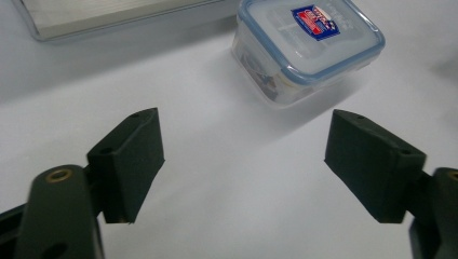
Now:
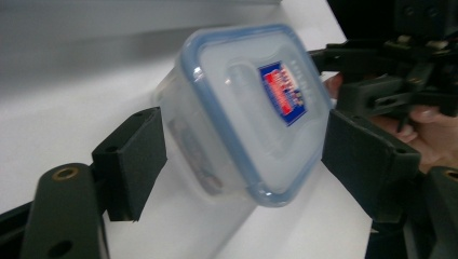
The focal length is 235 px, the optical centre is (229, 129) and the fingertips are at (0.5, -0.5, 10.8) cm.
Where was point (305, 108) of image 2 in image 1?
[337, 31]
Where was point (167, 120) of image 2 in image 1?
[240, 57]
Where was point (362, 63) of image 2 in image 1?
out of view
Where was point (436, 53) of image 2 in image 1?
out of view
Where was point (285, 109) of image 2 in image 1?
[316, 31]
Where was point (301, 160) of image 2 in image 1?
[332, 62]
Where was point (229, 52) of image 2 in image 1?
[269, 4]
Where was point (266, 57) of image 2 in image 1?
[299, 3]
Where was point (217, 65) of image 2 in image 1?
[260, 11]
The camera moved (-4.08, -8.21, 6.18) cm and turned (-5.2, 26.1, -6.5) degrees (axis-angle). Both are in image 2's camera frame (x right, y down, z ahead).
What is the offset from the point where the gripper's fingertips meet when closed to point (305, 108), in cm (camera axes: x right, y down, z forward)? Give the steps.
In image 1: (337, 31)
Lens distortion: small
Corrected for the turn = (337, 31) rotated by (5.2, -26.1, 6.5) degrees = (236, 23)
Disparity in y = 23 - 108 = -85 px
Pixels from centre = 23 - 129 = -106 px
Depth = (focal length × move down - pixels from centre × move ahead) / disparity = (235 × (-8.21) - (-106) × 6.18) / (-85) = (-1929.35 - (-655.08)) / (-85) = -1274.27 / (-85) = 15.0 cm
Right of the camera = (x - centre x) × depth / focal length = (305 - 229) × 15.0 / 235 = 4.9 cm
Down from the camera = (y - centre y) × depth / focal length = (108 - 129) × 15.0 / 235 = -1.3 cm
Offset = (right, down, depth) - fingertips = (4.9, -1.3, 15.0) - (0.5, -0.5, 10.8) = (4.4, -0.8, 4.2) cm
Is that point where the fingertips would close? no
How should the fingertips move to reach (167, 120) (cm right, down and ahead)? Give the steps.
In image 1: (240, 57)
Lens distortion: small
Corrected for the turn = (240, 57) rotated by (5.2, -26.1, 6.5) degrees = (137, 21)
Disparity in y = 21 - 120 = -99 px
Pixels from centre = 21 - 129 = -108 px
Depth = (focal length × move down - pixels from centre × move ahead) / disparity = (235 × (-8.21) - (-108) × 6.18) / (-99) = (-1929.35 - (-667.44)) / (-99) = -1261.91 / (-99) = 12.7 cm
Right of the camera = (x - centre x) × depth / focal length = (167 - 229) × 12.7 / 235 = -3.4 cm
Down from the camera = (y - centre y) × depth / focal length = (120 - 129) × 12.7 / 235 = -0.5 cm
Offset = (right, down, depth) - fingertips = (-3.4, -0.5, 12.7) - (0.5, -0.5, 10.8) = (-3.9, 0.0, 1.9) cm
Is that point where the fingertips would close? no
